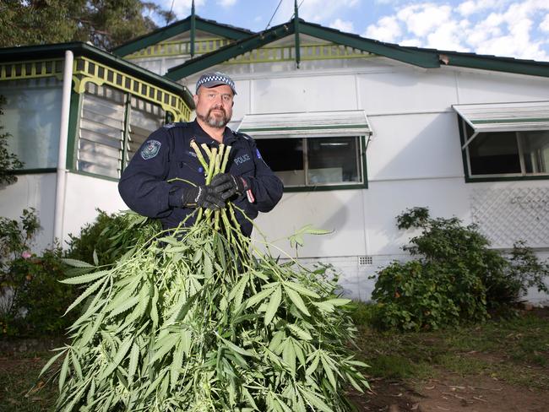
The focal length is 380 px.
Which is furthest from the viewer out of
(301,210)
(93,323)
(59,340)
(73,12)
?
(73,12)

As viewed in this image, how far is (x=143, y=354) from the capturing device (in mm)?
1507

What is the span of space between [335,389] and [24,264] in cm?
448

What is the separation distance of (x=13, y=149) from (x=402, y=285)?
631cm

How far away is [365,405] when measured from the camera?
3.12 meters

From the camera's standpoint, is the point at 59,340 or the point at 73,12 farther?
the point at 73,12

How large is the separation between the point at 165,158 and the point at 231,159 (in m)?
0.40

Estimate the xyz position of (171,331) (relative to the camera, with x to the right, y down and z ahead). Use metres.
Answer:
(-0.38, 0.46, 1.41)

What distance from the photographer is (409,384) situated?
11.7 feet

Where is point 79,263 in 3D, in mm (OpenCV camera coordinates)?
(-886, 263, 1738)

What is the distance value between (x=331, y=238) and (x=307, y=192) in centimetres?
98

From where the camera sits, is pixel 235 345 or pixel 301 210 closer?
pixel 235 345

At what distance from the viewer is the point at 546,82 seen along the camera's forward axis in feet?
23.4

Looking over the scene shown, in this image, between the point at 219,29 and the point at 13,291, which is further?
the point at 219,29

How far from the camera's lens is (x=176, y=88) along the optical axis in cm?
743

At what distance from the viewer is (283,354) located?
4.79 feet

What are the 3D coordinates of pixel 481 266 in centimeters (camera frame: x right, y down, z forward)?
(303, 88, 559)

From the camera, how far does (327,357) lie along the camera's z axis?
1534 mm

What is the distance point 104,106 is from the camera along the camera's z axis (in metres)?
6.63

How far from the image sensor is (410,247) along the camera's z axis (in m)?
6.77

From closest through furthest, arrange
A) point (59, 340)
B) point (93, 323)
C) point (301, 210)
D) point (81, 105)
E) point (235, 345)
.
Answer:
point (235, 345) → point (93, 323) → point (59, 340) → point (81, 105) → point (301, 210)

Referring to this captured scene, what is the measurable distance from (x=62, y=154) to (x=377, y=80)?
578 centimetres

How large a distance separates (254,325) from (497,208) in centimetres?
672
